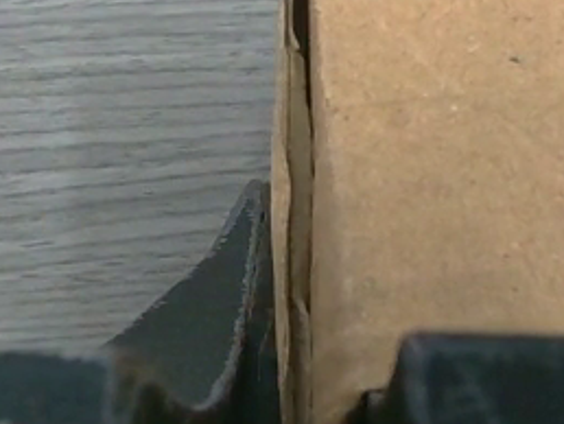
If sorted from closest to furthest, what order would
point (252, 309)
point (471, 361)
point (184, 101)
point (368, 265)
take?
point (471, 361) → point (368, 265) → point (252, 309) → point (184, 101)

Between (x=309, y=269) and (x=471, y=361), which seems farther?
(x=309, y=269)

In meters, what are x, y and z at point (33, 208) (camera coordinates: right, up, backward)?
(-0.047, 0.001, -0.165)

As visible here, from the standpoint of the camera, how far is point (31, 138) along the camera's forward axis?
0.168 m

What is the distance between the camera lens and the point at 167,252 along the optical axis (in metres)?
0.164

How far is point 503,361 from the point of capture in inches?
1.38

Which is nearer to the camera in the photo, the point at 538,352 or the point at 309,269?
the point at 538,352

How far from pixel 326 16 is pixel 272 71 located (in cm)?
9.9

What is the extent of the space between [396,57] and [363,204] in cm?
1.3

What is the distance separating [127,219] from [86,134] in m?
0.019

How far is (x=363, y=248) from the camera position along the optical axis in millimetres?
65

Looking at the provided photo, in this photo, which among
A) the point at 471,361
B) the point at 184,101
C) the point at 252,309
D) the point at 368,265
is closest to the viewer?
the point at 471,361

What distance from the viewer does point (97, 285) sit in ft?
0.533

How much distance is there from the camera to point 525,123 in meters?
0.066

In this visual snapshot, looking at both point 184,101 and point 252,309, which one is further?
point 184,101

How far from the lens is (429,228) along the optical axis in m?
0.065

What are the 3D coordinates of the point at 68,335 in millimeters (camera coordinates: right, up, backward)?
(-38, -22, -161)

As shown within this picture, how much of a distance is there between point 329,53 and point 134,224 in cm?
10.0

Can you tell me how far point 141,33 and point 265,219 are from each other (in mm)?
61

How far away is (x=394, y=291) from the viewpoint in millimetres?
64

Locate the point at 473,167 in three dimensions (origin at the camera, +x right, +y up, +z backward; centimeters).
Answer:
(1.5, 0.3, -6.6)

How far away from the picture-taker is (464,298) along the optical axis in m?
0.062
